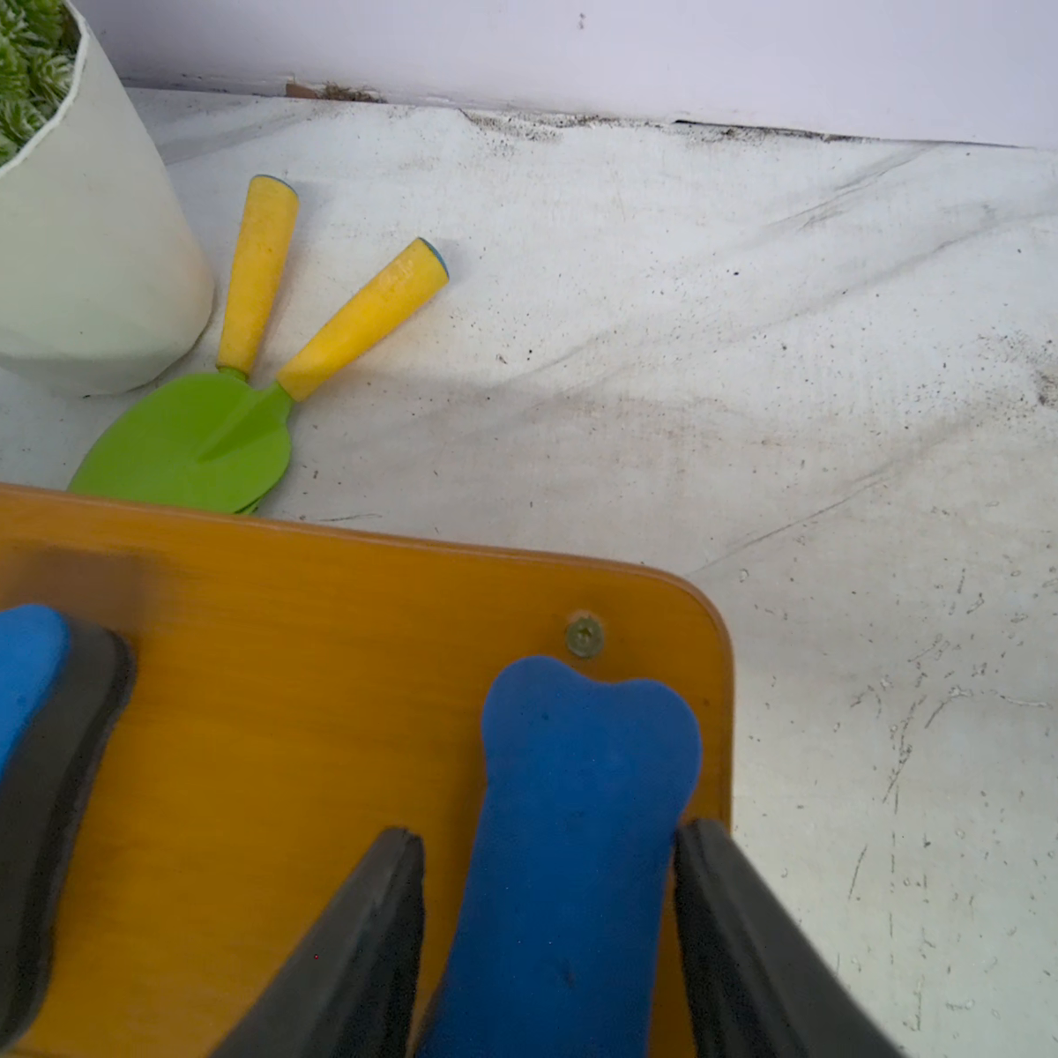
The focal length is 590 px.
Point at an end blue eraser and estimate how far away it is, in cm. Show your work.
Position in the image: (578, 760)
Edges: (472, 855), (665, 892)
Size in the image = sqrt((665 - 472)^2 + (892 - 855)^2) = 197 px
Physical size: about 3.0 cm
Depth = focal length * physical size / size in the image = 590 * 3.0 / 197 = 9.0 cm
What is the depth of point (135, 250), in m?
0.26
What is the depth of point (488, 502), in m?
0.29
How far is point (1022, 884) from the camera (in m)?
0.23
